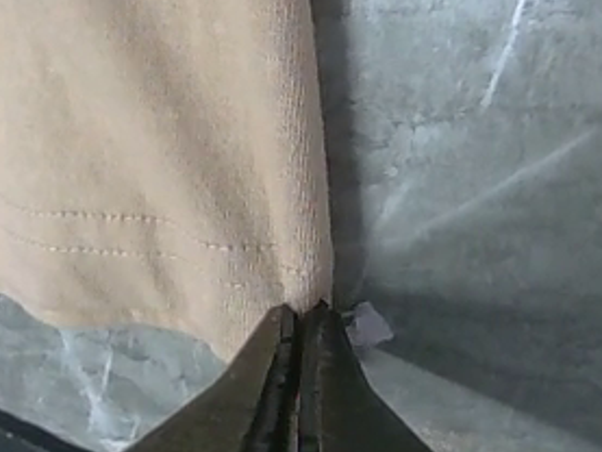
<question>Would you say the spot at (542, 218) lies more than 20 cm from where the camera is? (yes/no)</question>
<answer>no</answer>
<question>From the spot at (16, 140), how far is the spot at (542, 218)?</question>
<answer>approx. 10.4 cm</answer>
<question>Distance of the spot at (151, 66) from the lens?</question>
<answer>approx. 14.3 cm</answer>
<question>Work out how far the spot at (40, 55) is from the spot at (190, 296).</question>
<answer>approx. 5.2 cm</answer>
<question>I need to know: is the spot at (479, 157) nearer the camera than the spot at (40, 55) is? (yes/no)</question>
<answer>yes</answer>
